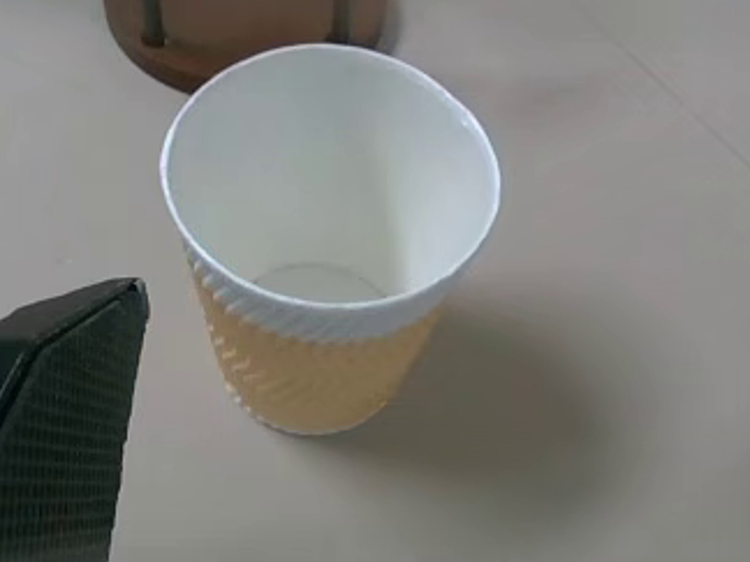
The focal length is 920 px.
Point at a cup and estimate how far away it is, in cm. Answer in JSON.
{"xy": [332, 186], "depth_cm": 24.8}
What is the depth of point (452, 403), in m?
0.26
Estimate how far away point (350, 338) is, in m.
0.20
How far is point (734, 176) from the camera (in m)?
0.32
